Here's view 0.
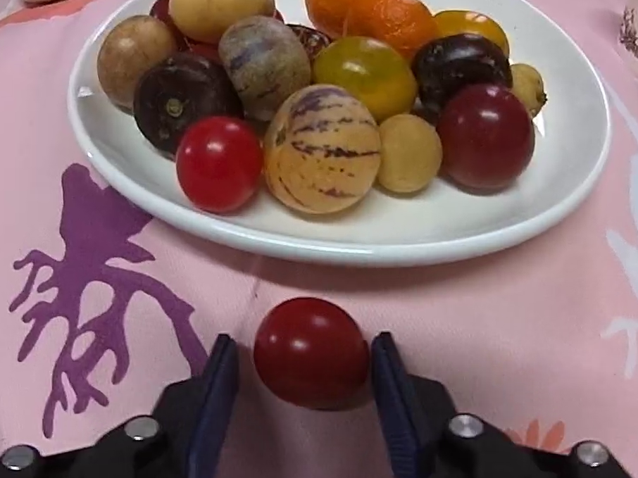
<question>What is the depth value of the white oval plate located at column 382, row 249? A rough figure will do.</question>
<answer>About 111 millimetres.</answer>
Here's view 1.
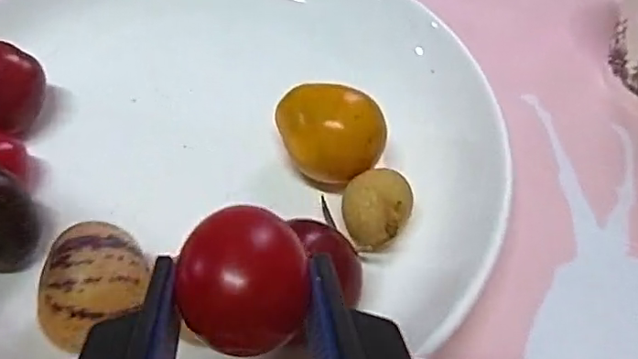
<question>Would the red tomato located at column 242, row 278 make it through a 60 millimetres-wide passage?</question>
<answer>Yes.</answer>
